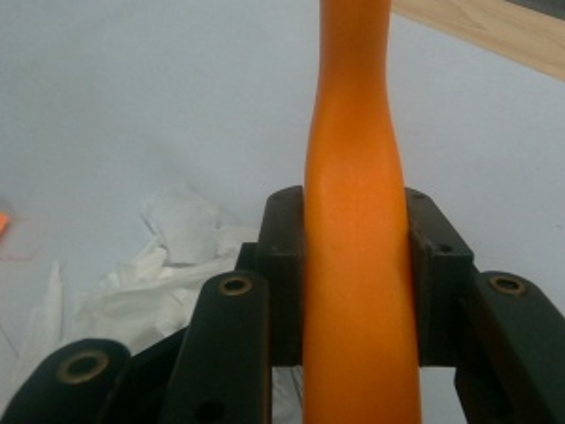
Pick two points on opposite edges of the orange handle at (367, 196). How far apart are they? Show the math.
Physical size ≈ 2.1 cm
Edges: (305, 199), (403, 195)
Size in the image = sqrt((403 - 305)^2 + (199 - 195)^2) = 98 px
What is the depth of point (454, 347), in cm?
7.8
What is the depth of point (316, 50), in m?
0.276
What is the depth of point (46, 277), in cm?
18.9
